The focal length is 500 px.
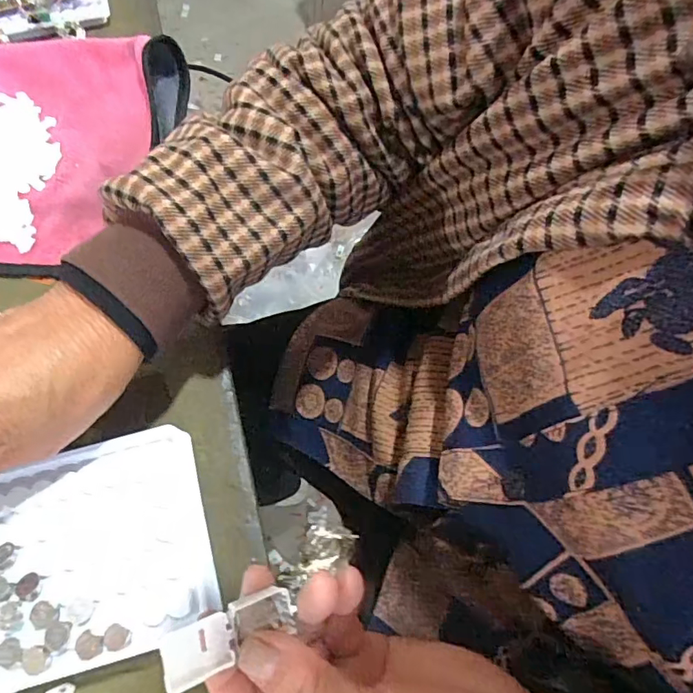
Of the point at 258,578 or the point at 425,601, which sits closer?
the point at 258,578

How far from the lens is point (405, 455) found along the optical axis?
0.325 meters

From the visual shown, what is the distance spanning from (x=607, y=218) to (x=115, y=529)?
25.2 cm

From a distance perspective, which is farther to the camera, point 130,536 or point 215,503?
point 215,503

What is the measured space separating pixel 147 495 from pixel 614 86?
0.270 meters

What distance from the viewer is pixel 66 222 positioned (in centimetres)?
32.4

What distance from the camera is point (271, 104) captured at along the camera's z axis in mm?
260

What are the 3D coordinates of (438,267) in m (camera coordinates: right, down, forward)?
(0.060, -0.054, 0.346)

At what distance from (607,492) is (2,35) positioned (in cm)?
53.1

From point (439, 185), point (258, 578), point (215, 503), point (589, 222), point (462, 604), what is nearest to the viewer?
point (589, 222)

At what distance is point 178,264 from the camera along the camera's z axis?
0.760ft

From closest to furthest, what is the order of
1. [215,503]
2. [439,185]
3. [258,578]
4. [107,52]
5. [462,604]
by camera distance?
1. [258,578]
2. [215,503]
3. [439,185]
4. [462,604]
5. [107,52]

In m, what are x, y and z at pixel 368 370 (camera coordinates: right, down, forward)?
(0.016, 0.018, 0.429)

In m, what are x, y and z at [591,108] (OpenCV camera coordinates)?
(0.098, -0.097, 0.211)

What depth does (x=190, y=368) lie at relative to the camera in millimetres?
294

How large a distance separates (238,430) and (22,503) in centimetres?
11.3

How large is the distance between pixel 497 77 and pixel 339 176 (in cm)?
8.9

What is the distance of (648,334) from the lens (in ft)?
0.639

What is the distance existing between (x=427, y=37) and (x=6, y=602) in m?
0.330

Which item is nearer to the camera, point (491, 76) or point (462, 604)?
point (491, 76)

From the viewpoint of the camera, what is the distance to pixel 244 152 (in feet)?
0.782

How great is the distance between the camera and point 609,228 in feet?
0.651

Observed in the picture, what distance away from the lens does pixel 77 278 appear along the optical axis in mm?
220
